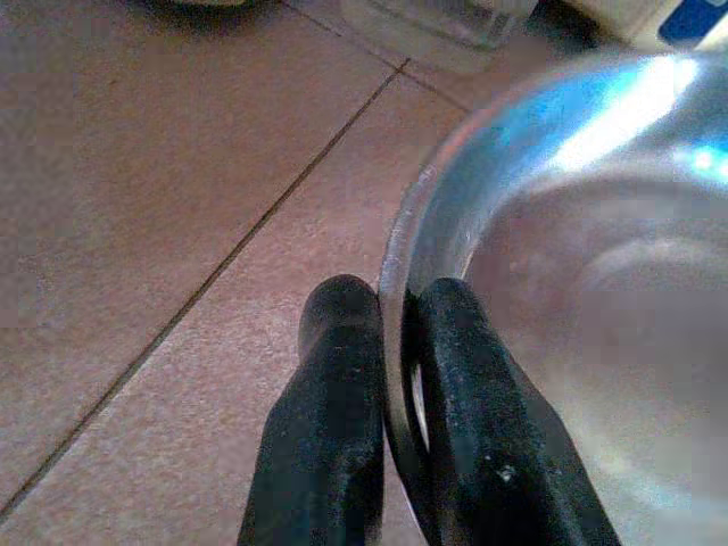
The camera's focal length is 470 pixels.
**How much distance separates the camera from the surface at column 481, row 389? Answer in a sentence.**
The surface at column 481, row 389 sits 64 millimetres from the camera.

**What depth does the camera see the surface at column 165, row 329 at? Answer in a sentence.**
The distance between the camera and the surface at column 165, row 329 comes out to 112 millimetres.

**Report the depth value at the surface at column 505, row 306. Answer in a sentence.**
Seen from the camera, the surface at column 505, row 306 lies at a depth of 123 millimetres.

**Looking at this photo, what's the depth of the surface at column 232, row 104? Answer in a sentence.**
The depth of the surface at column 232, row 104 is 155 millimetres.

